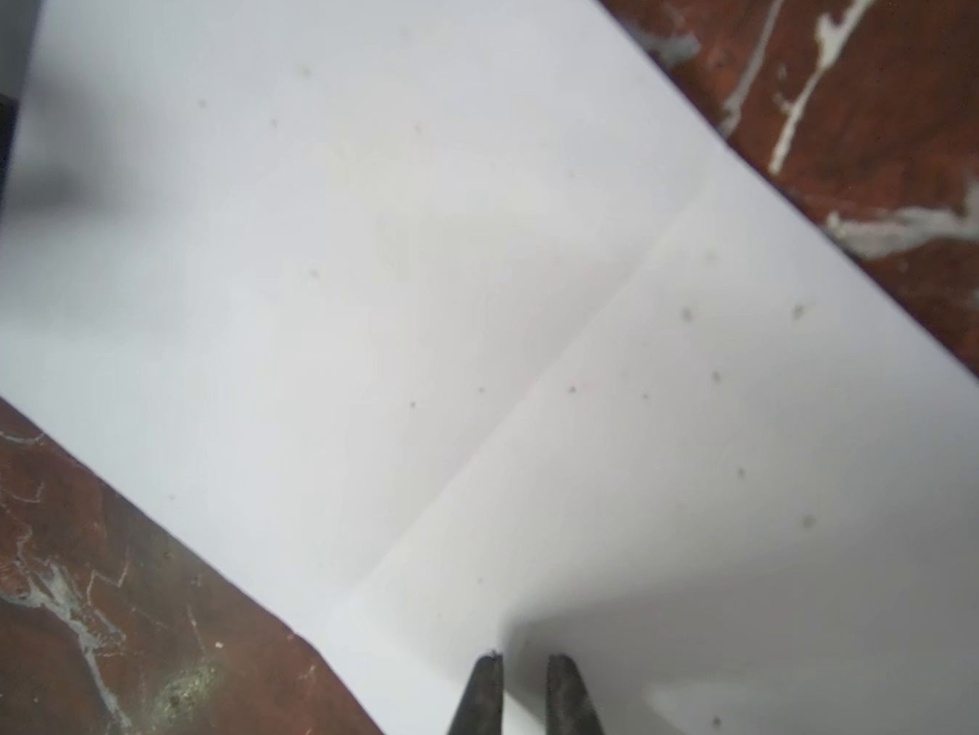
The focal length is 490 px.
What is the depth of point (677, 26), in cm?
7.0
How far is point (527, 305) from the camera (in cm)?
8.1
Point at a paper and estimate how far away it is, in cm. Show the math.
Location: (412, 307)
Opposite edges: (317, 646), (766, 186)
Size in pixels = sqrt((766 - 317)^2 + (646 - 186)^2) = 643 px
Real size ≈ 12.4 cm
Depth = focal length * real size / size in pixels = 490 * 12.4 / 643 = 9.4 cm
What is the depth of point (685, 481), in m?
0.080
